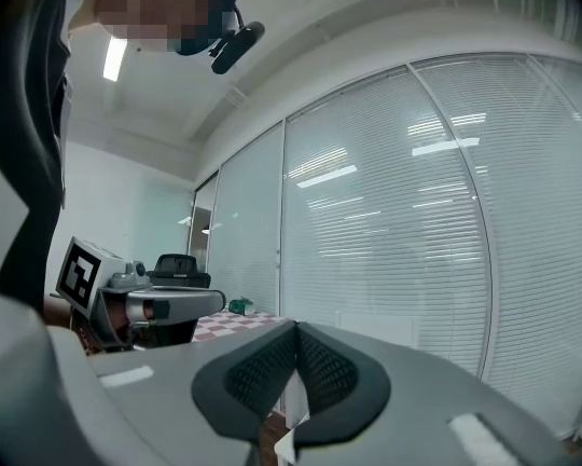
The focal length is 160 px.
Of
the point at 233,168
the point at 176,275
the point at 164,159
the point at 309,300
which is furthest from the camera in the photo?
the point at 164,159

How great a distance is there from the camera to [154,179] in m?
2.256

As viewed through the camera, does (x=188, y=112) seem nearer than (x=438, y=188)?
No

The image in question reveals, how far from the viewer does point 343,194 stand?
2.863 feet

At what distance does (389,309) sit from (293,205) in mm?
826

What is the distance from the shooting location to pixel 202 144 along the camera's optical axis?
3.116 m

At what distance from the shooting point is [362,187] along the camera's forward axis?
2.646 feet

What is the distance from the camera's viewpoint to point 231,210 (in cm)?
162.0

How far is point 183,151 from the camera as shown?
9.044 feet

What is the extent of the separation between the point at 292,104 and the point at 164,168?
8.229ft

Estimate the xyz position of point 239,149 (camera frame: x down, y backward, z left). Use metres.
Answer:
(-1.019, -1.816, 0.620)

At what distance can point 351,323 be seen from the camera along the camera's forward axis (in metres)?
0.628

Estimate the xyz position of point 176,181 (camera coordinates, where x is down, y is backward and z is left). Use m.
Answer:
(-0.961, -2.566, 2.100)

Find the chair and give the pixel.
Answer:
(286, 453)

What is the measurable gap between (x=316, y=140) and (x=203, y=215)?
2.250 metres

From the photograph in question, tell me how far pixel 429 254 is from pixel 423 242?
57mm

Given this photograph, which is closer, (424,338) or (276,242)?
(424,338)

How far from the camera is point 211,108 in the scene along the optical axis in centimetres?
233.2
